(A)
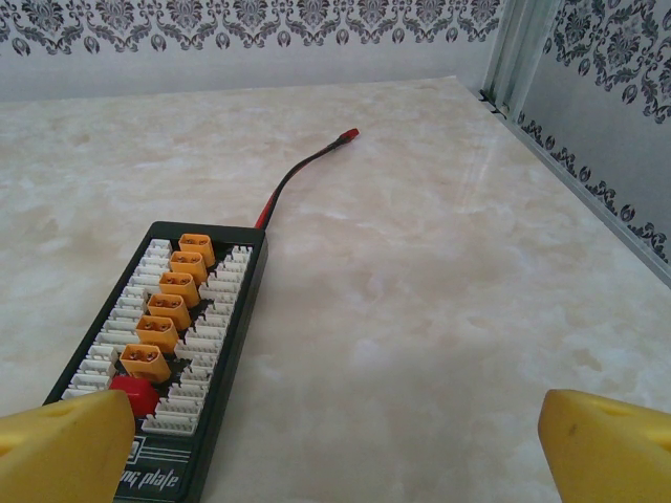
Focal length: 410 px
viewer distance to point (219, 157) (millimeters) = 326
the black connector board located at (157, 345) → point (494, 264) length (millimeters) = 191
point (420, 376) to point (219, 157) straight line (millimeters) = 230
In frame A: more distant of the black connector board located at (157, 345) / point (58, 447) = black connector board located at (157, 345)
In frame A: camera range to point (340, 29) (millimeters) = 413
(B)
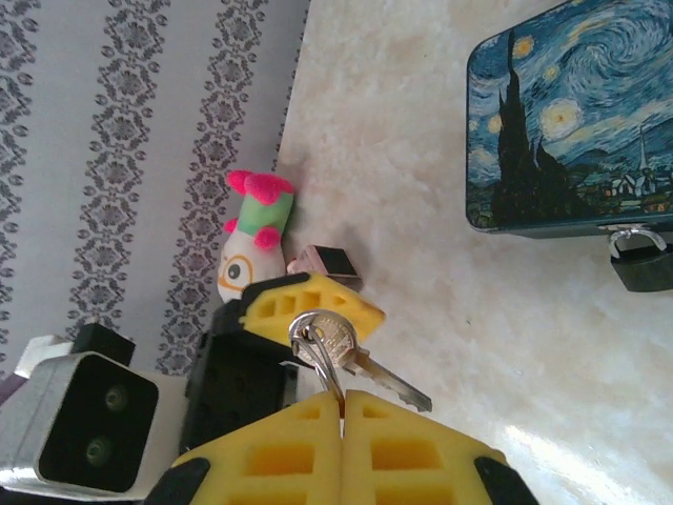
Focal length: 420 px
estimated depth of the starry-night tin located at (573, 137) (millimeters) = 226
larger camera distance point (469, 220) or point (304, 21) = point (304, 21)
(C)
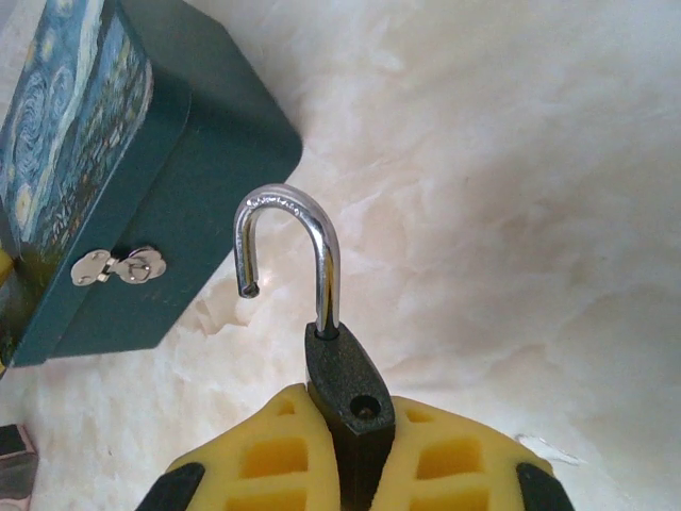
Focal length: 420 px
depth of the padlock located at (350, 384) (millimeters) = 83
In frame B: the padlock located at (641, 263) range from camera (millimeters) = 235
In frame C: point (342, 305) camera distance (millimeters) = 172
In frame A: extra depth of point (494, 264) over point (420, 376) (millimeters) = 55
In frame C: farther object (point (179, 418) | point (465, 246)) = point (179, 418)
